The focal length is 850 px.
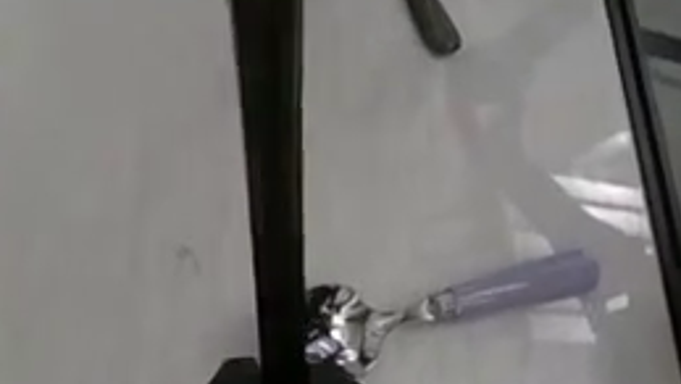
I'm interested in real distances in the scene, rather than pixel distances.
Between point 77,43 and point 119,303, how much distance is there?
9.9 cm

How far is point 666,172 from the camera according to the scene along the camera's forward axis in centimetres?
47.2

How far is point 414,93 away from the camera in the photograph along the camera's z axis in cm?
39.3

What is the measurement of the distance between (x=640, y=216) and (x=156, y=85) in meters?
0.254

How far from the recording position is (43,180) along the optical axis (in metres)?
0.278

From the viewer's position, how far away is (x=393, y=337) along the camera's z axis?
1.096ft

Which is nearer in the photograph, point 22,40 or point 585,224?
point 22,40

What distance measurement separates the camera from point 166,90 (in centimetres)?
32.0

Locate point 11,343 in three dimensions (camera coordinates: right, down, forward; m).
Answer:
(-0.102, 0.047, 0.252)

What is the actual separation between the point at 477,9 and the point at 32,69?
9.11 inches

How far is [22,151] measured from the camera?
278 mm

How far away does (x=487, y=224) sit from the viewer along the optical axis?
38.6 cm

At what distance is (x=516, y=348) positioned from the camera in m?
0.366

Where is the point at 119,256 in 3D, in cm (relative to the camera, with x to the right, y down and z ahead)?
(-7.6, 2.2, 28.3)

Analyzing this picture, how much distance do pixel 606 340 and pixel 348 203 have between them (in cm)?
14.0

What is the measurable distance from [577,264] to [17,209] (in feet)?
0.818

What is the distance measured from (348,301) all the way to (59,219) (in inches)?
4.39

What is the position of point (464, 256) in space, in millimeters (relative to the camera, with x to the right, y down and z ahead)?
(50, 28, 371)

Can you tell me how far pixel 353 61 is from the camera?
379 mm
